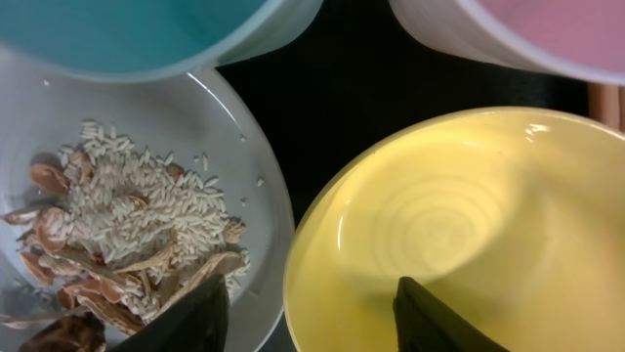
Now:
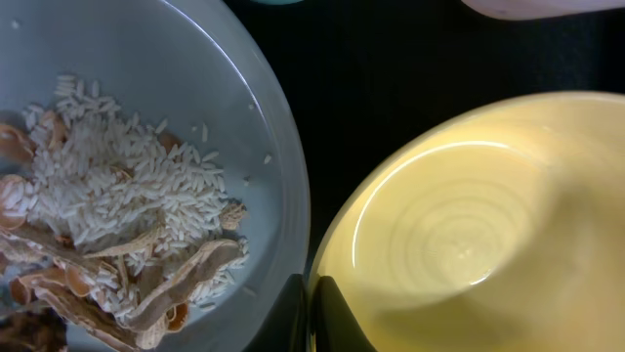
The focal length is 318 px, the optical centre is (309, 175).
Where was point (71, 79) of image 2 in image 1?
[93, 125]
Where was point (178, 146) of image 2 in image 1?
[183, 175]
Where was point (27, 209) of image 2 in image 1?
[67, 234]
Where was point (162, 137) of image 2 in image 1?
[170, 168]
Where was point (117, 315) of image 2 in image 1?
[144, 317]
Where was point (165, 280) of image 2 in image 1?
[181, 287]
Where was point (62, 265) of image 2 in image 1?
[97, 277]
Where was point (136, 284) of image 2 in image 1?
[157, 291]
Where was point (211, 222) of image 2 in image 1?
[216, 237]
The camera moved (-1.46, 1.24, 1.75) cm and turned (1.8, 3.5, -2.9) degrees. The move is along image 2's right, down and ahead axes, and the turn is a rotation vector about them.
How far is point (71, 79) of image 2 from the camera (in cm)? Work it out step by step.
Same point in image 1: (93, 125)
Lens distortion: small
Corrected for the turn = (93, 125) rotated by (-1.8, -3.5, 2.9) degrees = (67, 121)
Disparity in y = 121 - 79 = 42 px
Pixels from centre = 121 - 175 = -54 px
Depth = (focal length * move down - pixels from centre * move ahead) / disparity = (318 * 1.24 - (-54) * 1.75) / 42 = (394.32 - (-94.5)) / 42 = 488.82 / 42 = 11.6 cm
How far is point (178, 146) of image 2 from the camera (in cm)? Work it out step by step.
Same point in image 1: (183, 175)
Lens distortion: small
Corrected for the turn = (183, 175) rotated by (-1.8, -3.5, 2.9) degrees = (160, 178)
Disparity in y = 178 - 146 = 32 px
Pixels from centre = 178 - 175 = 3 px
Depth = (focal length * move down - pixels from centre * move ahead) / disparity = (318 * 1.24 - 3 * 1.75) / 32 = (394.32 - 5.25) / 32 = 389.07 / 32 = 12.2 cm
